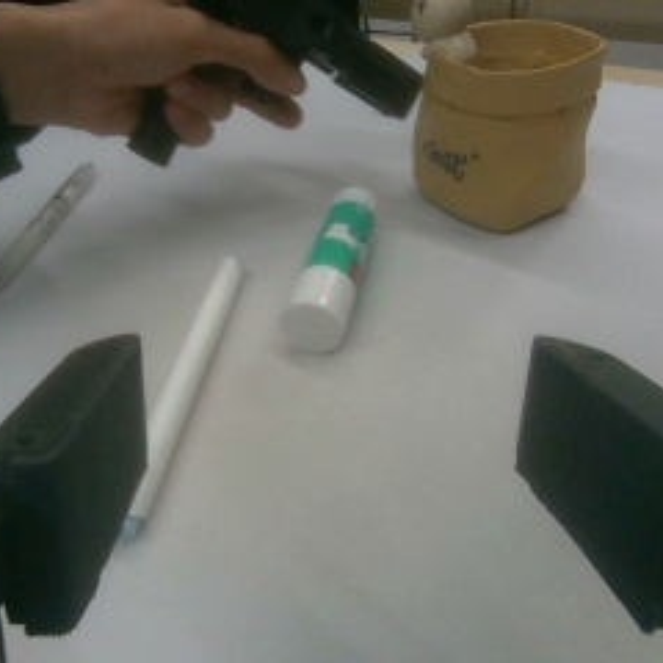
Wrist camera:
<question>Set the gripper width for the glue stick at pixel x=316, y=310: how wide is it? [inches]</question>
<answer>0.9</answer>
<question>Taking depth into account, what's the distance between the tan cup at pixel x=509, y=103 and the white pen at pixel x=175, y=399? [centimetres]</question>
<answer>18.3</answer>
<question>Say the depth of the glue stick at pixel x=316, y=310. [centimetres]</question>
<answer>22.8</answer>
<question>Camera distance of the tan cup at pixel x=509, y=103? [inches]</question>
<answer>9.8</answer>
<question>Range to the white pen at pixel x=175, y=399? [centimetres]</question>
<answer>22.3</answer>
